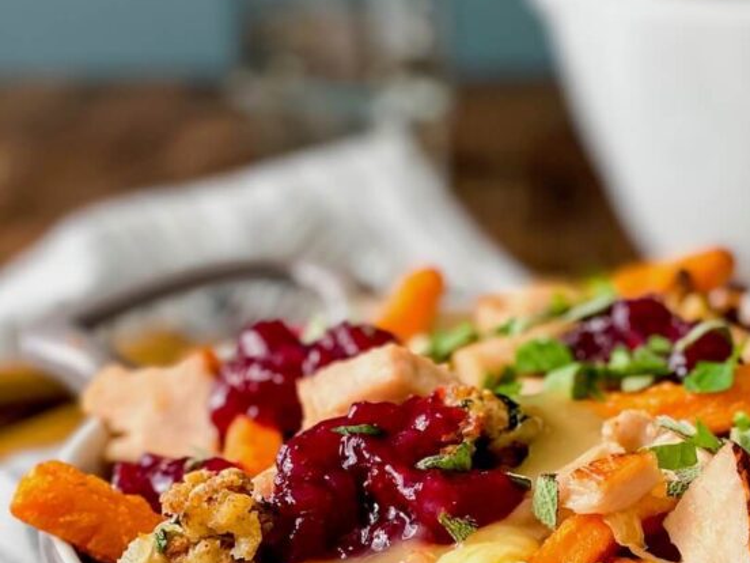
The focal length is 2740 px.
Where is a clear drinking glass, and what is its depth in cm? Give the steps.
Position in the image: (343, 36)
Opposite edges: (239, 60), (446, 12)
Apparent size = √((446 - 239)² + (60 - 12)²) = 212 px
Actual size ≈ 7.5 cm
Distance = focal length × actual size / apparent size = 2740 × 7.5 / 212 = 96.9 cm
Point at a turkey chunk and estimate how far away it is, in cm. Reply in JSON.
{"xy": [735, 546], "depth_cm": 51.3}
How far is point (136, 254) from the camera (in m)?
0.810
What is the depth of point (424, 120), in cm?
97.0
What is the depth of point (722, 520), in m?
0.518
